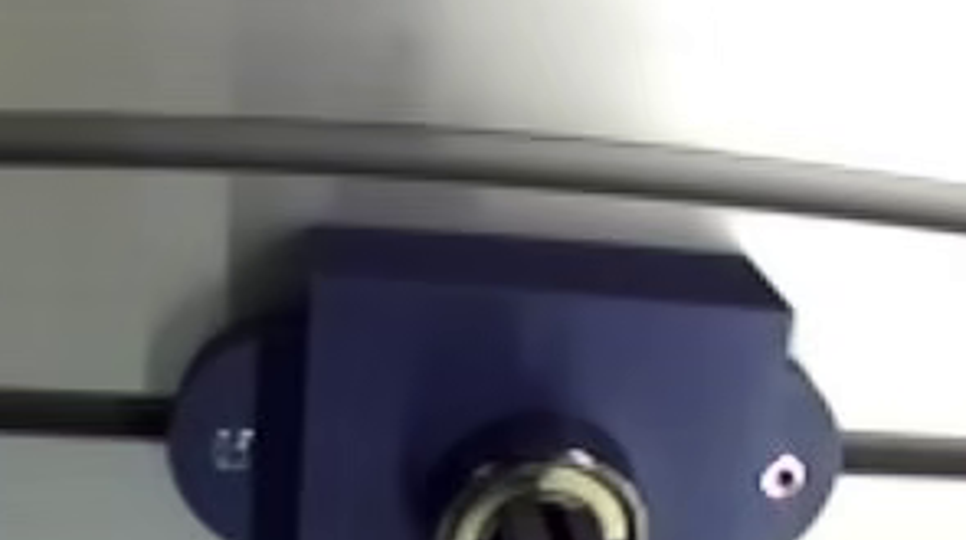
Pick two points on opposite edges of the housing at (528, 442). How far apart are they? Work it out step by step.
True span ≈ 11.6 cm
Edges: (172, 462), (836, 426)
Span in the image = √((836 − 172)² + (462 − 426)²) = 665 px
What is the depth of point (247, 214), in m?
0.202
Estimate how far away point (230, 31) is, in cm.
18.7
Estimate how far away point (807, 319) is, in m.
0.210
